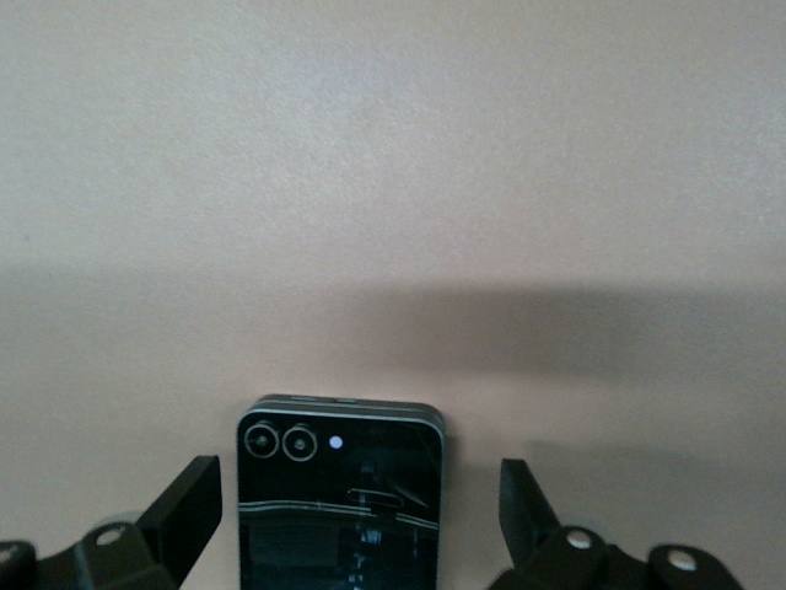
[request] How far left or right, up or down, and forward or back must the fingertips move to reach the black phone near (340, 493)?
[reply] 0.8 cm left, 0.6 cm down and 0.5 cm back
